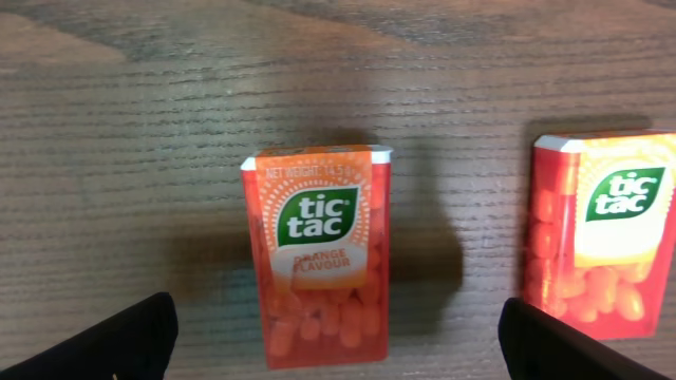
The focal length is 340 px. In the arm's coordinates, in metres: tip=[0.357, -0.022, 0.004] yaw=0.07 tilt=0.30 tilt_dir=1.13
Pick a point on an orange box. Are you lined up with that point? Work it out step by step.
Orange box: pixel (318, 186)
Spot straight below the gripper: (331, 317)
Gap right in the image ≈ -0.003 m
Gap up in the image ≈ 0.038 m
Image right, in the arm's axes = (cos(yaw), sin(yaw)) = (cos(0.07), sin(0.07)) = (0.998, 0.070)
Image up, in the arm's axes = (-sin(yaw), cos(yaw)) = (-0.070, 0.998)
Move = gap right * image right + gap up * image up = -0.003 * (0.998, 0.070) + 0.038 * (-0.070, 0.998) = (-0.006, 0.038) m
New position = tip + move = (0.357, -0.022) + (-0.006, 0.038) = (0.351, 0.016) m
Length of the move = sqrt((-0.006)^2 + 0.038^2) = 0.038 m
Lined up (within 0.02 m)? 0.038 >= 0.02, so no
